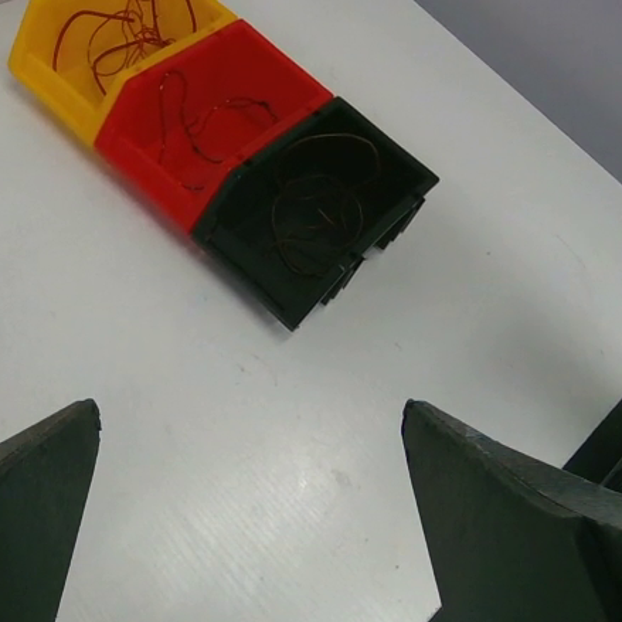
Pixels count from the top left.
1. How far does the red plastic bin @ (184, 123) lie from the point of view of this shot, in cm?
Approx. 53.1 cm.
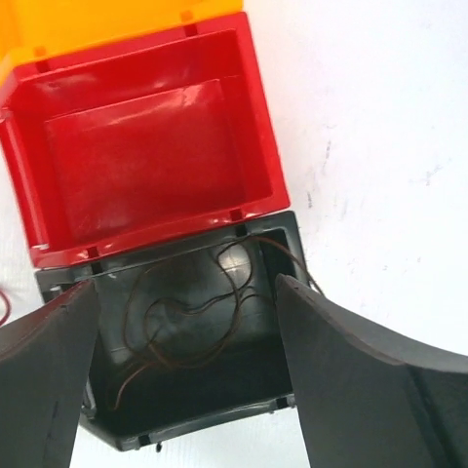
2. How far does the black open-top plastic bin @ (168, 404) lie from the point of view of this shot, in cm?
Approx. 25.9 cm.
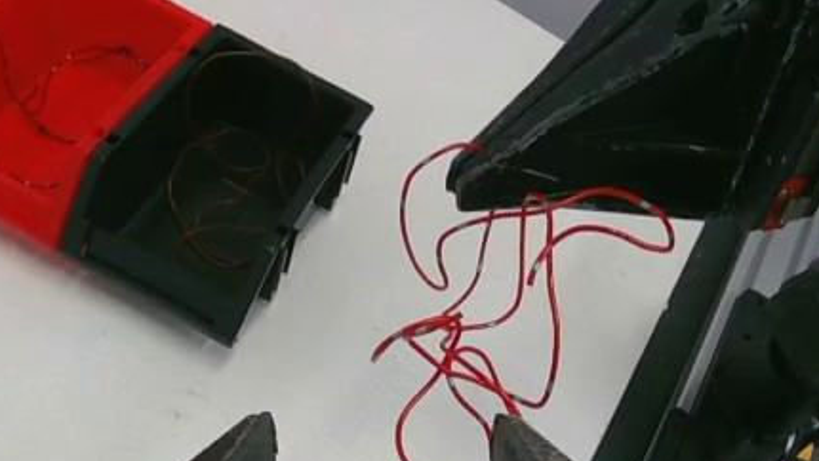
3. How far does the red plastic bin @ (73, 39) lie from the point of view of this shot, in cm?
Approx. 52.2 cm.
